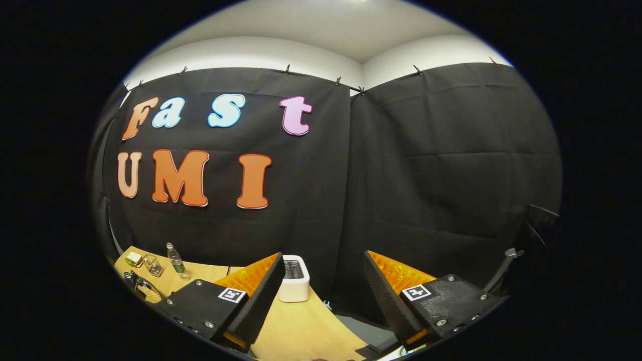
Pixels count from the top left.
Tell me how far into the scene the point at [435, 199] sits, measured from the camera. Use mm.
650 millimetres.
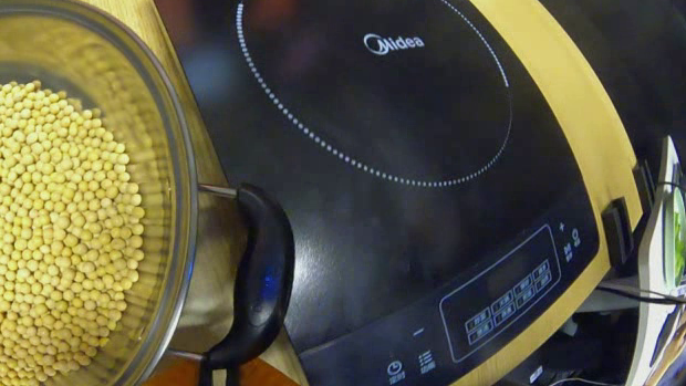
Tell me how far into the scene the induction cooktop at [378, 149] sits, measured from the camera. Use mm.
181 millimetres.
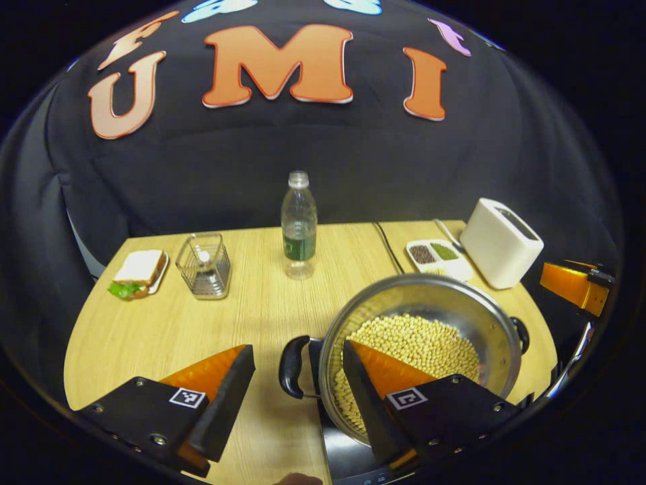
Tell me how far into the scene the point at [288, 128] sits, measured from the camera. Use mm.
442 millimetres.
